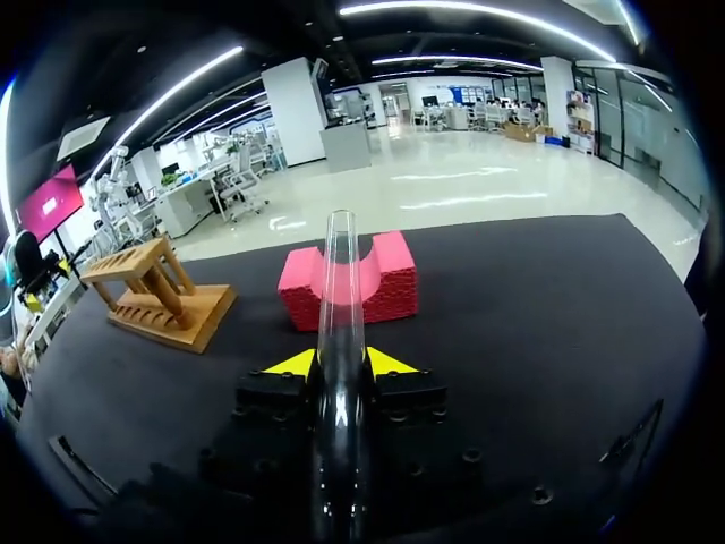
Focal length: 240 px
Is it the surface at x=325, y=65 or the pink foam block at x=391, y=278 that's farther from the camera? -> the surface at x=325, y=65
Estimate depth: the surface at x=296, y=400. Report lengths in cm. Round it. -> 7 centimeters
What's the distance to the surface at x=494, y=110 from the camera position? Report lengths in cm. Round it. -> 422 centimeters
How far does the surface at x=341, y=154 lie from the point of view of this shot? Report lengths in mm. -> 3415 millimeters
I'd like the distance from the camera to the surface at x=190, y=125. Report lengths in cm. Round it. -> 471 centimeters
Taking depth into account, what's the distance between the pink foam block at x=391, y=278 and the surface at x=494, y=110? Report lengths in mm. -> 6689 millimeters
